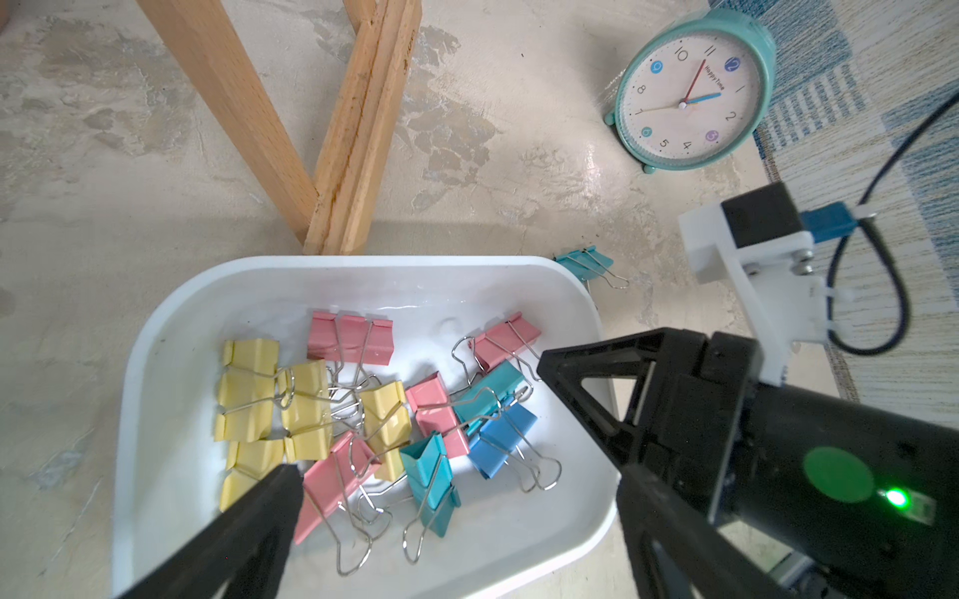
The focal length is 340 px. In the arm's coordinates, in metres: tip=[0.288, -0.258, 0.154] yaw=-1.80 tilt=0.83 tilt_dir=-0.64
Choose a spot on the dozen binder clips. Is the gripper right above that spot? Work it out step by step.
Dozen binder clips: at (363, 415)
Spot straight below the gripper: (385, 435)
Gap right in the image ≈ -0.011 m
Gap up in the image ≈ 0.010 m
Image right, in the arm's axes = (cos(yaw), sin(yaw)) = (cos(-1.80), sin(-1.80)) = (-0.227, -0.974)
Image up, in the arm's axes = (-sin(yaw), cos(yaw)) = (0.974, -0.227)
Move = gap right × image right + gap up × image up = -0.011 × (-0.227, -0.974) + 0.010 × (0.974, -0.227) = (0.012, 0.008) m
New position = tip + move = (0.288, -0.258) + (0.012, 0.008) = (0.300, -0.250) m
Length of the move = √(0.012² + 0.008²) = 0.014 m
Lined up (within 0.02 m)? 0.014 < 0.02, so yes
